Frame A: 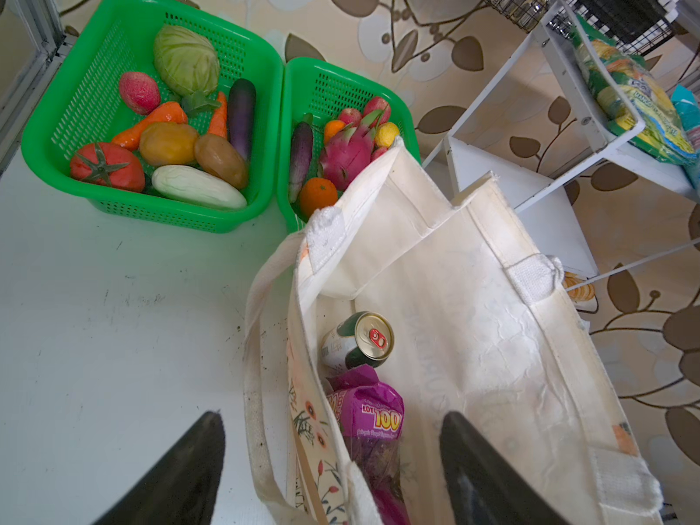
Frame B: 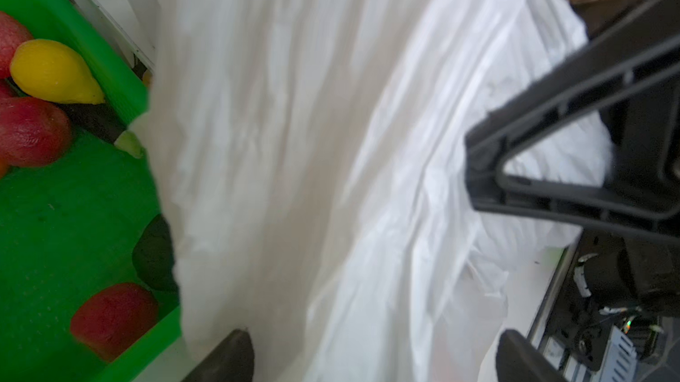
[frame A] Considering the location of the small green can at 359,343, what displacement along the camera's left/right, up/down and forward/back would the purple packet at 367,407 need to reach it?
0.2 inches to the left, 2.0 inches up, 1.7 inches forward
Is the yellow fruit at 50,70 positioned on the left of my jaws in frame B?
Yes
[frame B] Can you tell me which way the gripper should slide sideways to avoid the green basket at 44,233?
Right
